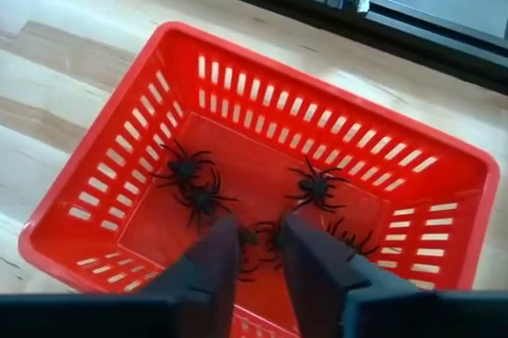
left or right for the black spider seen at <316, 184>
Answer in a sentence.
To center on the black spider seen at <316, 184>, the arm must translate right.
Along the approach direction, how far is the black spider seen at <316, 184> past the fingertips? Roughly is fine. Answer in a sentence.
Only counting the approach direction, the black spider seen at <316, 184> is forward of the fingertip plane by 7 cm.
